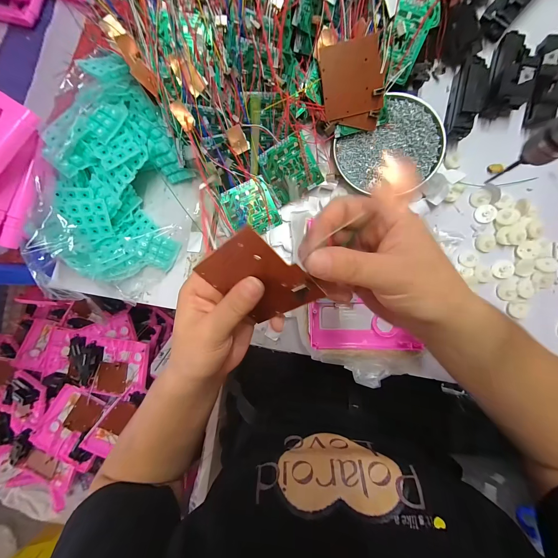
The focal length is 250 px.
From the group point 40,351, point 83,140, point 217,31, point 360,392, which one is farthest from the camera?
point 40,351

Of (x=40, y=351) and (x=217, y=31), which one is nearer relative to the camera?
(x=217, y=31)

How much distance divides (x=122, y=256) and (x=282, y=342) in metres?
0.25

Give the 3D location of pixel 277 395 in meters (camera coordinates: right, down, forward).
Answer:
(-0.003, 0.203, 0.436)

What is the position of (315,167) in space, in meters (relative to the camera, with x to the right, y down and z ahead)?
(0.048, -0.149, 0.334)

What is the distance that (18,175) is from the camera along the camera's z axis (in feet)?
1.08

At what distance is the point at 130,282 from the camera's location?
0.36m

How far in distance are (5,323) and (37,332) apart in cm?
25.5

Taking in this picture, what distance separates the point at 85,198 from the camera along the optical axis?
331mm

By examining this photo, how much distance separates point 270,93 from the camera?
0.31 m

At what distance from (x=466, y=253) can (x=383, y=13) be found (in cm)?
29.9

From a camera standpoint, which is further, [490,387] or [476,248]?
[476,248]

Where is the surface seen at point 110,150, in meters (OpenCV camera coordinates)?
(-0.215, -0.165, 0.319)

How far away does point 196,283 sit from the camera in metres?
0.20

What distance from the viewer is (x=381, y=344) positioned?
0.31 m

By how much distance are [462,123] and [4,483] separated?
1.30m

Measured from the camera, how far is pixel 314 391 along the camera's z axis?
0.43m

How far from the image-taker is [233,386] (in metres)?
0.47

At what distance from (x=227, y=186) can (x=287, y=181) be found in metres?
0.08

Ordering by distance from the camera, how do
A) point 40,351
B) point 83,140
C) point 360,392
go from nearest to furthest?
point 83,140, point 360,392, point 40,351

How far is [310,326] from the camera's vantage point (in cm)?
31.5

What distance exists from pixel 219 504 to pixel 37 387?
0.72m

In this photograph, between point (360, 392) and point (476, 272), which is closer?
point (476, 272)
